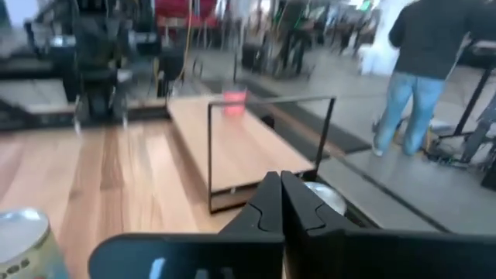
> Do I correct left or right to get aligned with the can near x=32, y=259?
left
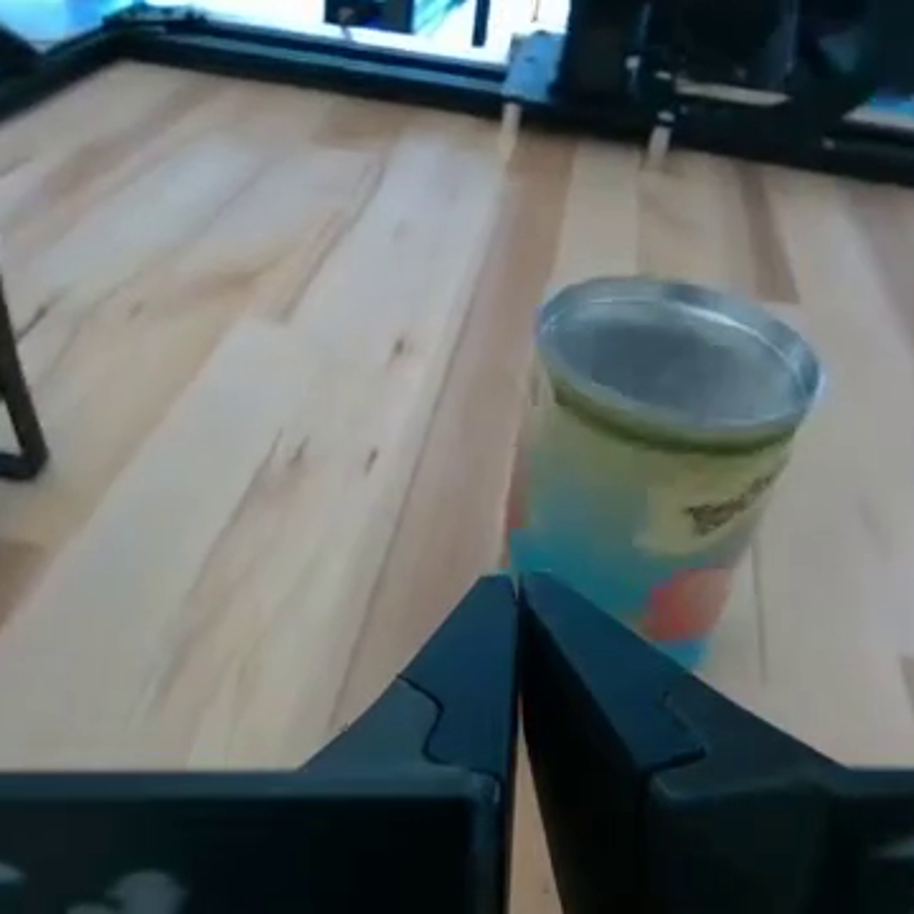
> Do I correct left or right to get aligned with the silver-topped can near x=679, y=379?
right
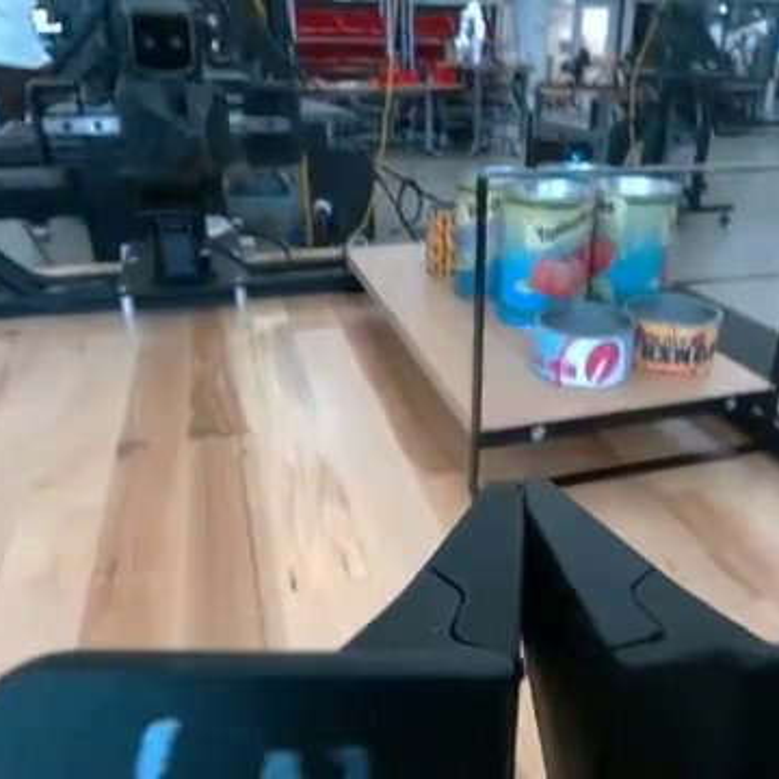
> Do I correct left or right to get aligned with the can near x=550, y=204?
right
